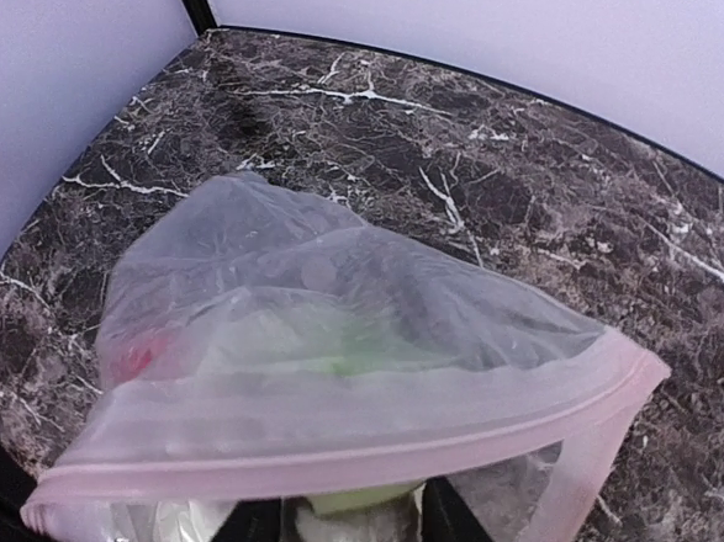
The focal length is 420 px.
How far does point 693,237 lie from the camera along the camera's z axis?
0.343 metres

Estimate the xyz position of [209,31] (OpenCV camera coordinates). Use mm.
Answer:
(-255, -407, 604)

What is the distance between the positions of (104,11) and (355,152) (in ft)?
1.516

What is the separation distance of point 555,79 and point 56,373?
2.138ft

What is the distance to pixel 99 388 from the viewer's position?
1.106 ft

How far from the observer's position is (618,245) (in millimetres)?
348

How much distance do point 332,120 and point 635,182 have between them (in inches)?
13.39

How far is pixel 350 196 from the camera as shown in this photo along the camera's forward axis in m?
0.402

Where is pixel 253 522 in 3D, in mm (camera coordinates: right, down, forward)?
(-20, 46, 67)

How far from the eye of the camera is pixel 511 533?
25.4 cm

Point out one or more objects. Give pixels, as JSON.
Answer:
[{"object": "zipper", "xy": [338, 450]}]

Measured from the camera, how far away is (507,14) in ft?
1.321

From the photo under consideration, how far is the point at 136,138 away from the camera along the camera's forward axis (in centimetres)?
49.3

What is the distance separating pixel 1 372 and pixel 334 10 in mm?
633

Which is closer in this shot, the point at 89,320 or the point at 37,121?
the point at 89,320

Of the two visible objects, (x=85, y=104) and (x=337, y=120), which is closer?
(x=337, y=120)

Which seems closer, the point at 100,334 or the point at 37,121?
the point at 100,334

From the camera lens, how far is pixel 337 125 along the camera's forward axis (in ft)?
1.476
